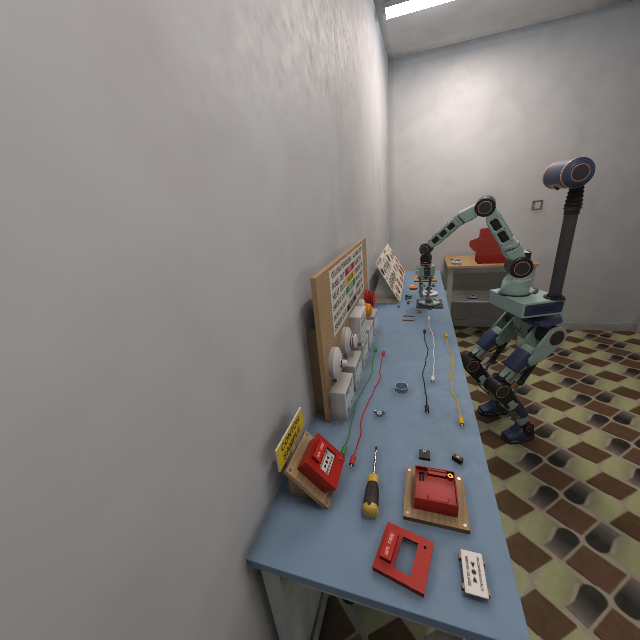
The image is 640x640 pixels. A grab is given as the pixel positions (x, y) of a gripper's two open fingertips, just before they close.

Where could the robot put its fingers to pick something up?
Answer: [[454, 568], [492, 578]]

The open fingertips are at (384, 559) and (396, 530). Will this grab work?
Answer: No

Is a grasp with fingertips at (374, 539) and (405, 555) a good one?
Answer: Yes

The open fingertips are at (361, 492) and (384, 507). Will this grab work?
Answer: Yes

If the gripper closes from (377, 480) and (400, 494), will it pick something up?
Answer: No

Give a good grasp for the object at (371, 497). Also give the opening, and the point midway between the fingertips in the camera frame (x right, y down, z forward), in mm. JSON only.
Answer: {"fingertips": [[361, 495], [383, 498]], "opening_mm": 51, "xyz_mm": [121, 408, 683]}

